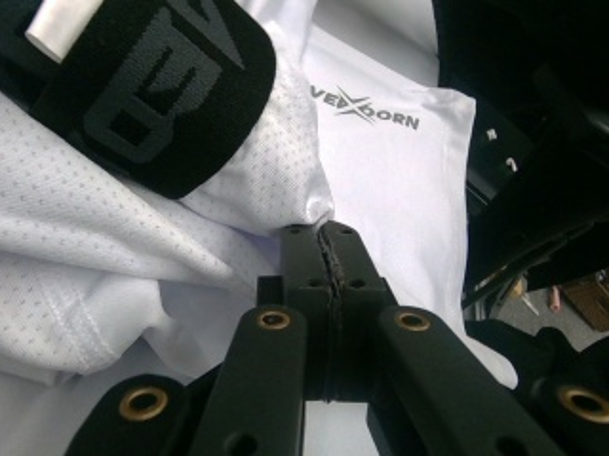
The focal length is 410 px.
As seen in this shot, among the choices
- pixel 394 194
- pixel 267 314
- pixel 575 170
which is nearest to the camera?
pixel 267 314

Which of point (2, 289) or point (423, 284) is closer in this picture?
point (2, 289)

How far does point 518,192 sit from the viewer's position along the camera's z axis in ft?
1.272

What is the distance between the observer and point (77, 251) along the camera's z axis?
0.083 metres

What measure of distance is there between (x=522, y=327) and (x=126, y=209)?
155.0 cm

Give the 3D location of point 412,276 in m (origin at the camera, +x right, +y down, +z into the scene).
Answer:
(0.045, 0.020, 0.176)

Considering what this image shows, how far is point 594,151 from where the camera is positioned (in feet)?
0.971

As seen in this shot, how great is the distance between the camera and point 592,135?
0.283 metres

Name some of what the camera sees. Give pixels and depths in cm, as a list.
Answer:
- small printed logo [366,107]: 22.4 cm

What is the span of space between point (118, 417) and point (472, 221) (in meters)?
0.428

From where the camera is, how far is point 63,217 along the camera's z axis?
3.16 inches

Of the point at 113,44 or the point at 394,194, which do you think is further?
the point at 394,194

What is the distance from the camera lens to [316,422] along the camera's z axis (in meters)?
0.129

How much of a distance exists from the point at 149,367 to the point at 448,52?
33.0 cm

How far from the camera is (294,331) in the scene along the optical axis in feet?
0.222

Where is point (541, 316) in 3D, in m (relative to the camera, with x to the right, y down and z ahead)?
(0.830, 0.312, 1.496)

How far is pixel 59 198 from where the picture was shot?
0.078 m

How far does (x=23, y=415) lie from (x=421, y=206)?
0.175 m
